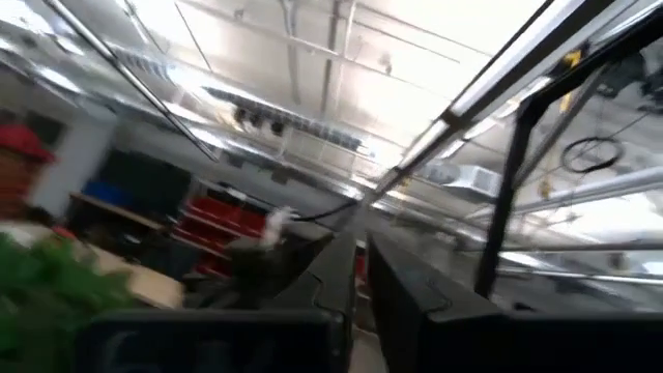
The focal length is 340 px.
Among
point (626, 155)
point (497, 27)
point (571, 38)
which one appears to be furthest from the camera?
point (626, 155)

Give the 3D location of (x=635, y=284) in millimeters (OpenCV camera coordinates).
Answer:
(3819, 1197, 4201)

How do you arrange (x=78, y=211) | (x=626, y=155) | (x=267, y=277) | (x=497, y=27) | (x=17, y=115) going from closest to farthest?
(x=267, y=277)
(x=497, y=27)
(x=626, y=155)
(x=78, y=211)
(x=17, y=115)

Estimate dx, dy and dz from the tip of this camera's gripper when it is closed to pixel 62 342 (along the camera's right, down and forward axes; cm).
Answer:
(-24.5, 11.3, 17.8)

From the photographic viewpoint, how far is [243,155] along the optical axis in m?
5.07

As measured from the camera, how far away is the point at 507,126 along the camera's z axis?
3022mm

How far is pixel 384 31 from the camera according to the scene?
103.98 inches

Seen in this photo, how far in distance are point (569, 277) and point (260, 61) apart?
16.367 feet

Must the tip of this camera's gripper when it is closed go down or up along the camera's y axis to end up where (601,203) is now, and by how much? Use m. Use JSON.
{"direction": "down", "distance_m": 0.124}

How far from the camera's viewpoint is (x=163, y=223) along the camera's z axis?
4.12m

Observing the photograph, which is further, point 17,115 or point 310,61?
point 17,115

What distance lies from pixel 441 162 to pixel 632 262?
2.82 m

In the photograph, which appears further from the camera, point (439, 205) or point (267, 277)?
point (439, 205)

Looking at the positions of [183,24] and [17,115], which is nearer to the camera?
[183,24]

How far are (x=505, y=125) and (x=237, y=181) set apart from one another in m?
3.61

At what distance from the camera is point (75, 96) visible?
192.55 inches

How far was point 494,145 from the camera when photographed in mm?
3653

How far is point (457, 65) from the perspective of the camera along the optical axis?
2713mm

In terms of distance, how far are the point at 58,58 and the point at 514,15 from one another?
5.34 meters

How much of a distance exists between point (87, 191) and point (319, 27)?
3.36 meters

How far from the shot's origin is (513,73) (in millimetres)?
1422

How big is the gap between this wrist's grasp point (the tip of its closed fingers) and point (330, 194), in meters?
4.94

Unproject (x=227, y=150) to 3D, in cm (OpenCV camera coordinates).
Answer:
(-160.9, -59.1, 508.1)

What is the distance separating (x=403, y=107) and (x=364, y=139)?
0.77 m

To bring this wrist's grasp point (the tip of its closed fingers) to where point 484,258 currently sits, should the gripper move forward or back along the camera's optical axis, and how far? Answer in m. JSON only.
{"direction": "forward", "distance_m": 0.625}

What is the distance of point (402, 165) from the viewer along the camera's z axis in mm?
3077

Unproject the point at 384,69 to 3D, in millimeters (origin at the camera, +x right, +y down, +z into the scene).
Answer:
(463, -1084, 3029)
